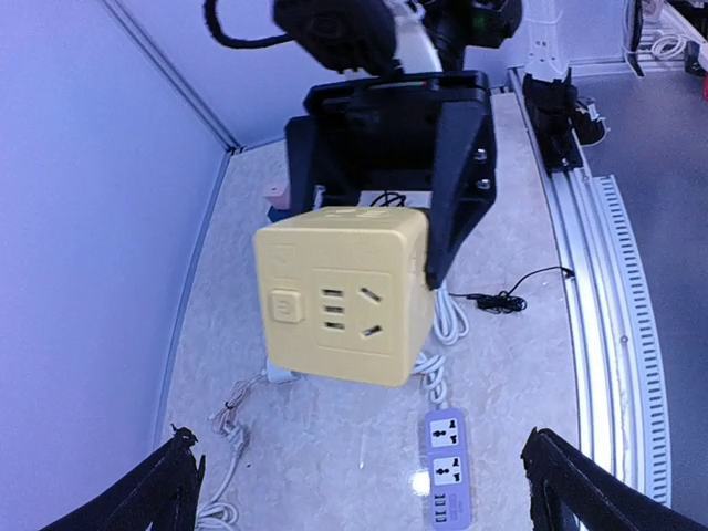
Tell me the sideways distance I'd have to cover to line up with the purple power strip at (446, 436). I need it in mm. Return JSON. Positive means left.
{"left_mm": -114}
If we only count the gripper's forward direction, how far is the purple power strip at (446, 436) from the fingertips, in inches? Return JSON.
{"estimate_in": 9.7}
